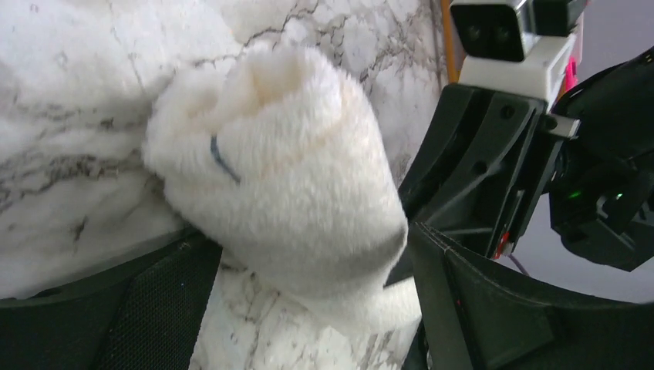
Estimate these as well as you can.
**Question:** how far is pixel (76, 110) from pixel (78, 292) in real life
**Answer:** 63 mm

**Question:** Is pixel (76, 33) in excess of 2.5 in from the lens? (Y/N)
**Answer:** Y

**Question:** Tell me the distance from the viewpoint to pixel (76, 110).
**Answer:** 105 mm

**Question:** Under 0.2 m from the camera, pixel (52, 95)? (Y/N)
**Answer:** Y

